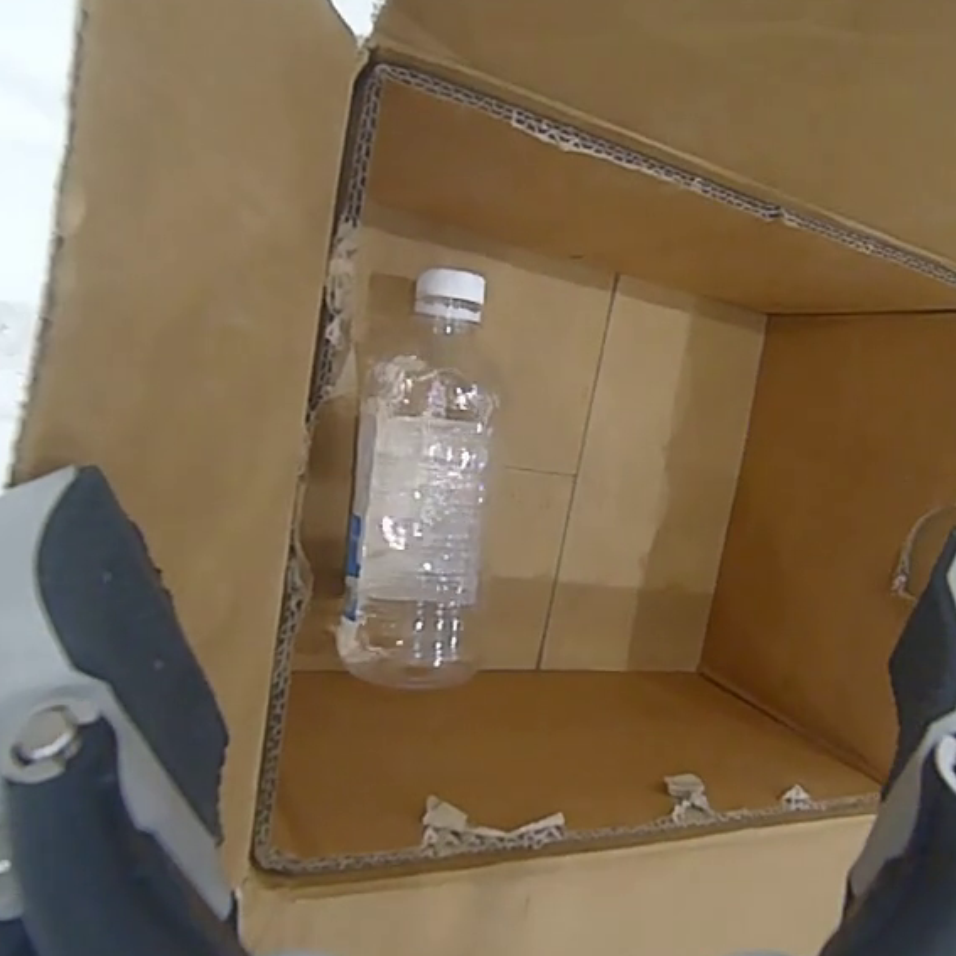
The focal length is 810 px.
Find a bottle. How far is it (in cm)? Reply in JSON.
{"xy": [425, 398], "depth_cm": 36.0}
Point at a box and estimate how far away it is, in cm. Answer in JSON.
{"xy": [762, 90], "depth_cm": 22.0}
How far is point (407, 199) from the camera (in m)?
0.347
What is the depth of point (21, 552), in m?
0.095
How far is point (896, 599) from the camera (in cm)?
39.1
